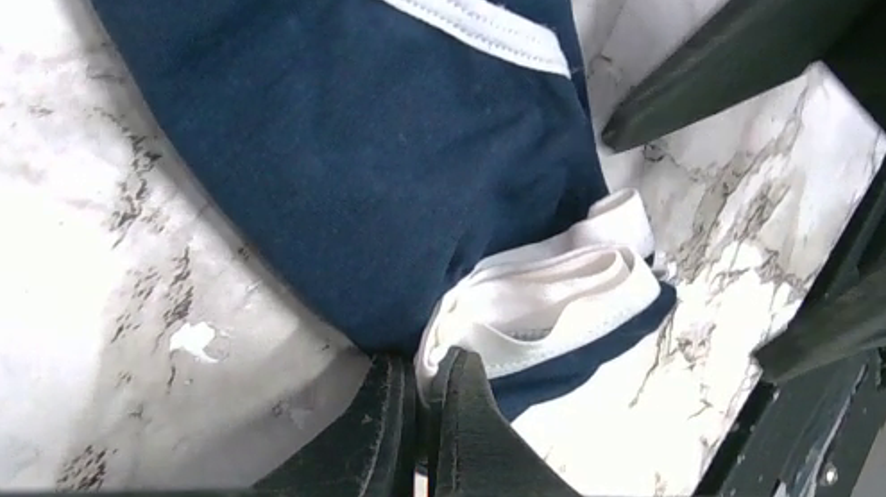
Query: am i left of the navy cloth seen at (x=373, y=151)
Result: nope
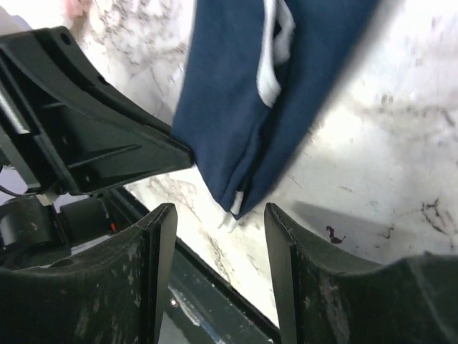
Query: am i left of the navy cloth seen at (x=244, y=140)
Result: yep
